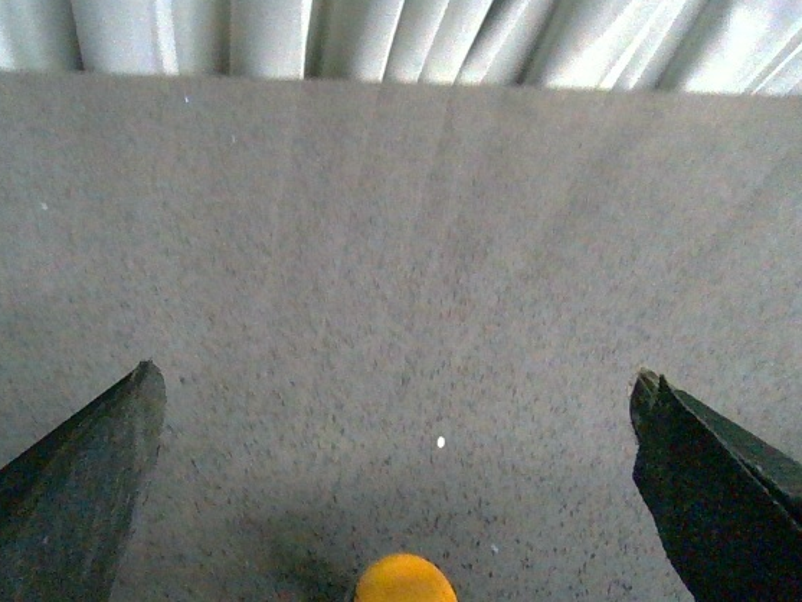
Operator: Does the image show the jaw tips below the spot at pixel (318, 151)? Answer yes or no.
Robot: Yes
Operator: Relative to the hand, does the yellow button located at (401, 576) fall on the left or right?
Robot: right
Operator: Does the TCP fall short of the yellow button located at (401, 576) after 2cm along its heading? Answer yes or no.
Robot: Yes
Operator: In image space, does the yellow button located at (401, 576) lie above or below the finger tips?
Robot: Below
